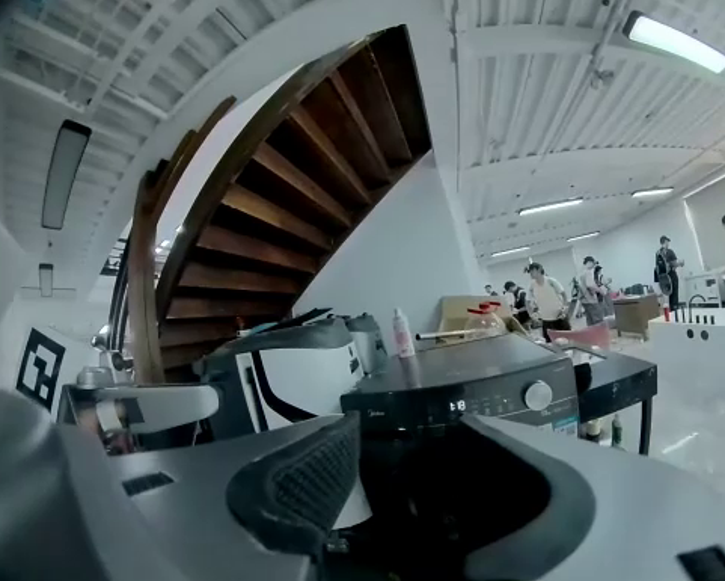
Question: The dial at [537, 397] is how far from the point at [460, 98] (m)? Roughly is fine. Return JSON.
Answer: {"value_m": 1.8}

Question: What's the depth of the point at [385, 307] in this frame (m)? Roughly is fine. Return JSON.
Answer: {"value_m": 2.0}

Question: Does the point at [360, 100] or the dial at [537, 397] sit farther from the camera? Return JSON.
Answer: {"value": "point at [360, 100]"}

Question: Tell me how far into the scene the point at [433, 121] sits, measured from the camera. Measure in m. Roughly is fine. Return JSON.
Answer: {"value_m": 1.5}

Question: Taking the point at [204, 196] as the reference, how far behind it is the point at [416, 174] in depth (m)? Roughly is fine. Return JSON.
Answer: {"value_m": 1.0}

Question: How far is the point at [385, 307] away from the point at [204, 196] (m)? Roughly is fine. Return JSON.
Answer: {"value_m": 1.6}

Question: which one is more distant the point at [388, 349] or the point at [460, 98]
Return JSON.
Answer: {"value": "point at [388, 349]"}

